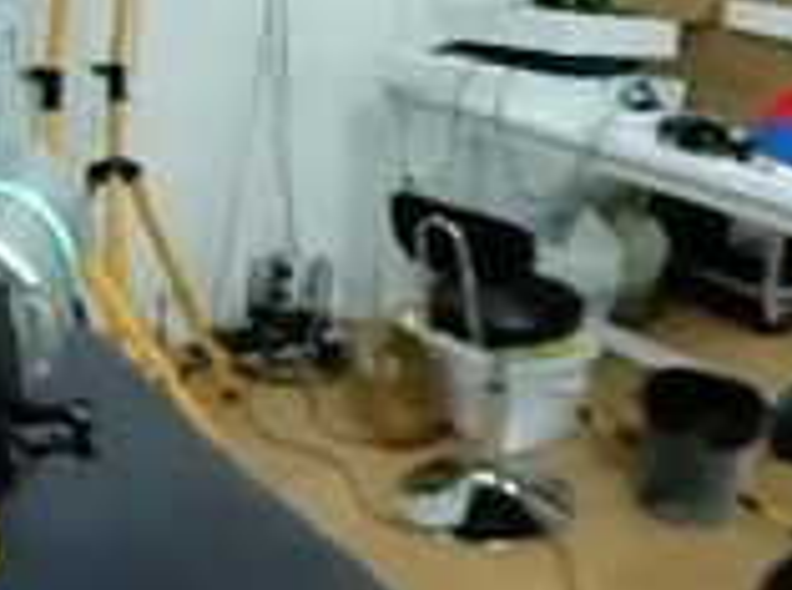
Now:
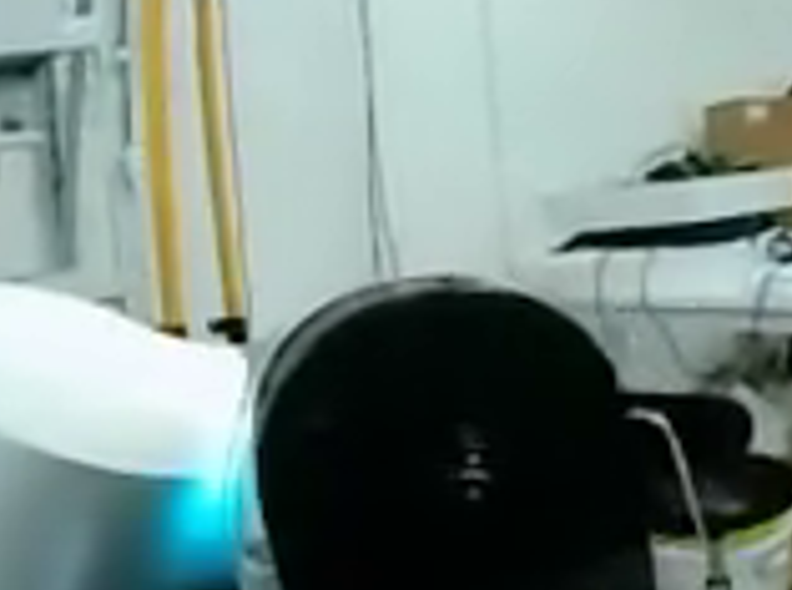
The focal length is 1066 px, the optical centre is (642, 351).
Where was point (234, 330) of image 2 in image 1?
[114, 76]
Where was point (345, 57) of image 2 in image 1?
out of view
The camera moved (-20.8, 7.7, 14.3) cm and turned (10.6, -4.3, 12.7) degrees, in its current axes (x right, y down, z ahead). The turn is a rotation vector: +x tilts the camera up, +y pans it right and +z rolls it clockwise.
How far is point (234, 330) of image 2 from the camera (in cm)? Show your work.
Same point in image 1: (114, 76)
Lens distortion: too large to triangulate
Depth by eye ≈ 184.8 cm
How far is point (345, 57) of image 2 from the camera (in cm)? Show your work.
Same point in image 1: out of view, so can't triangulate
Depth by eye ≈ 231.5 cm
